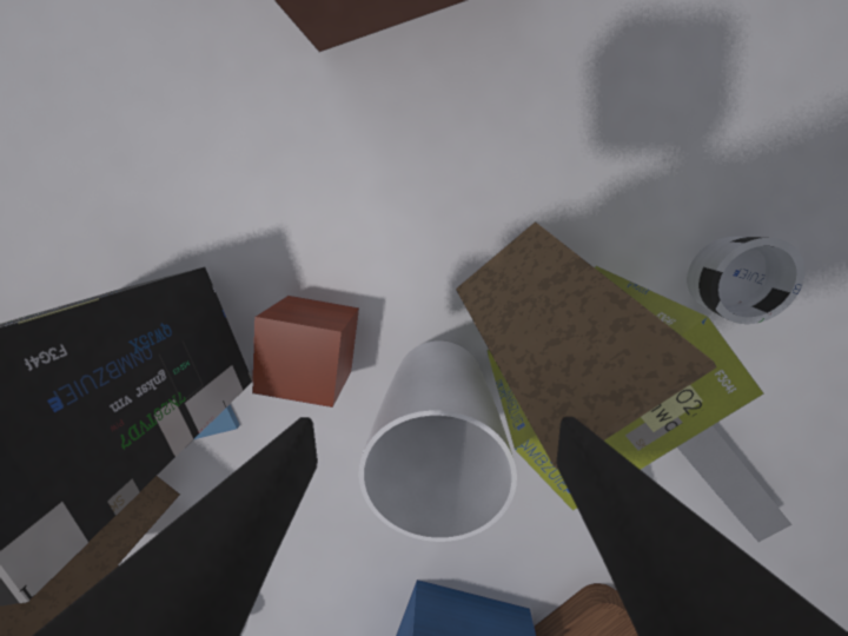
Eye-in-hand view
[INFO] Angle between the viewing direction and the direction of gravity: 18 deg
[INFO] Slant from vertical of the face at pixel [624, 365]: 22 deg
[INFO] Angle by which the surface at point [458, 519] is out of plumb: 1 deg
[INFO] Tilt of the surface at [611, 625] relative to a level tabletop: 0 deg
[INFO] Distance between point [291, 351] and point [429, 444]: 3.1 inches
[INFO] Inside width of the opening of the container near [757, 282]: 1.2 inches
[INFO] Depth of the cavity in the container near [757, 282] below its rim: 0.6 inches
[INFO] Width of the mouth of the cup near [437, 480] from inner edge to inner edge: 2.0 inches
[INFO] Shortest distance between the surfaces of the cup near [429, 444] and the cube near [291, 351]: 0.8 inches
